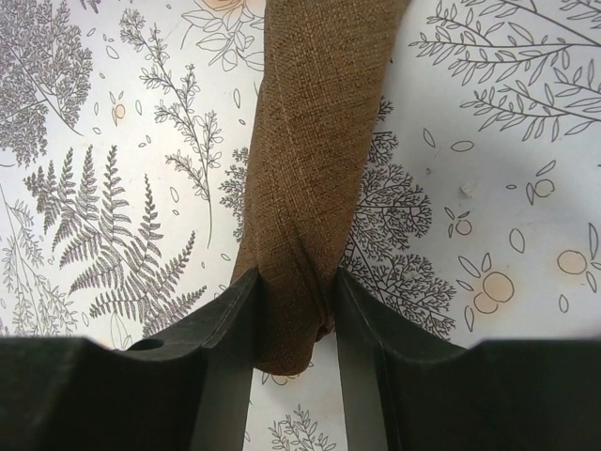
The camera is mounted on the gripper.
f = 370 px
Is the cloth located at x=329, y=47 on the left or right of the gripper as seen in the photo? -> Right
How far does the arm still need to advance before the fingertips are even with the cloth? -> ~1.7 inches
